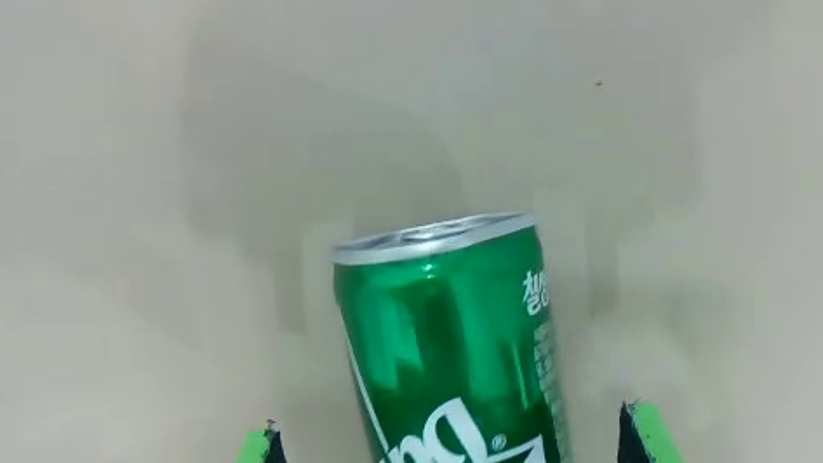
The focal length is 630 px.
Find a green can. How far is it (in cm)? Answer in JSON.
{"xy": [442, 301], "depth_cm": 12.8}
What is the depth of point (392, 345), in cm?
13.0
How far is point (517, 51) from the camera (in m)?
0.176
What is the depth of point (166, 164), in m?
0.178
